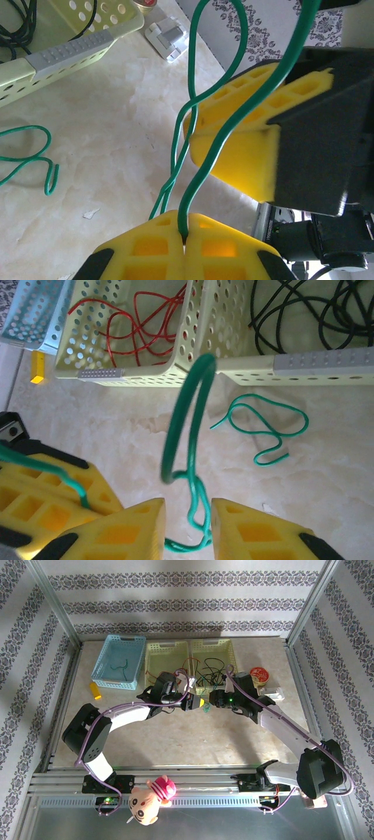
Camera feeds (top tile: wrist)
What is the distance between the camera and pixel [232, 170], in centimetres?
9.4
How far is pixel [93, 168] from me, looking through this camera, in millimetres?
229
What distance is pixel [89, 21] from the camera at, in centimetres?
24.5
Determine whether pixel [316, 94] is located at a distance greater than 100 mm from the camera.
No
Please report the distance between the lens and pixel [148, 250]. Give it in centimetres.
7.3
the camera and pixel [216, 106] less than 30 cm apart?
Yes
